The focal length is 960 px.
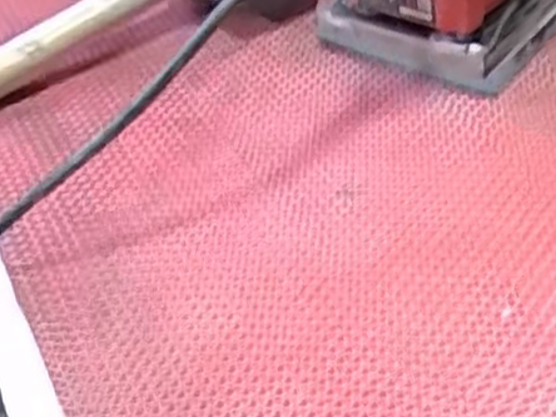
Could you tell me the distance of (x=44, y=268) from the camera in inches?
17.95

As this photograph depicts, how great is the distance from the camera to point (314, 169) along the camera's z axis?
19.30 inches

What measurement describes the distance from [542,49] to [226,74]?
18.5 centimetres

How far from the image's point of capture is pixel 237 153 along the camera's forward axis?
0.497 m

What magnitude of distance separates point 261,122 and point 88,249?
0.120 meters

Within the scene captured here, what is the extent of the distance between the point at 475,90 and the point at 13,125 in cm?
26.1

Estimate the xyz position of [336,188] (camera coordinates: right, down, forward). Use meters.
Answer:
(0.030, -0.010, 0.486)

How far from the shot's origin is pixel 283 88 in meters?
0.545

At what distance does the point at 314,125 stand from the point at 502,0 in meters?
0.126

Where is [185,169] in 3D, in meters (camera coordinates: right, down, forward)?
(-0.047, -0.020, 0.495)

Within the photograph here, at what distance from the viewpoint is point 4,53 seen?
22.00 inches

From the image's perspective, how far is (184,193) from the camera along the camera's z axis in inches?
18.99

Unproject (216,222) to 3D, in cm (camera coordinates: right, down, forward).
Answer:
(-3.0, 0.7, 47.1)

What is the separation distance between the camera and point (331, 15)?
1.831 ft

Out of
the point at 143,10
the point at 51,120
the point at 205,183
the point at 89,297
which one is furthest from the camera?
the point at 143,10

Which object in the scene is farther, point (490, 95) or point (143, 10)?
point (143, 10)

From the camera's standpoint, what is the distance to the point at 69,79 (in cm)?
57.6

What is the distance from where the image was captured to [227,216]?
472mm

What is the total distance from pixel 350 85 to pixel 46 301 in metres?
0.207

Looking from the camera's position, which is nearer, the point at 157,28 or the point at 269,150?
the point at 269,150

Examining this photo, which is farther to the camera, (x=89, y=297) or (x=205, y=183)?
(x=205, y=183)

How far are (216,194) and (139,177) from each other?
0.144ft

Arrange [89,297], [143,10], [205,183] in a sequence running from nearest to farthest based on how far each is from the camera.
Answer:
1. [89,297]
2. [205,183]
3. [143,10]
